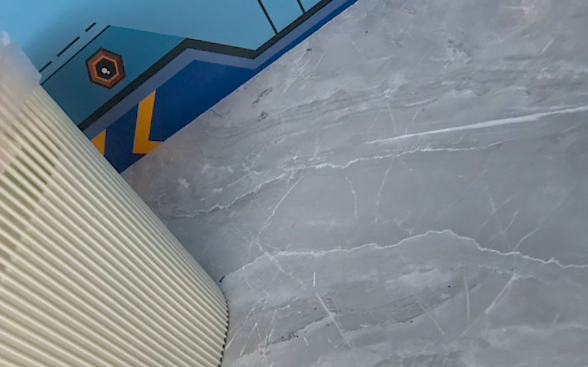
### From where this photo was taken, how far away is point 502,117?
A: 38.1 cm
B: 67.6 cm
A

### Calculate the distance from point 519,11 to point 203,224.
A: 9.6 cm
B: 17.6 cm
C: 32.4 cm
C

### How far back from point 411,188 is point 203,224 along the optical axis?
A: 11.8 cm
B: 4.1 cm
C: 5.8 cm
D: 8.3 cm
D

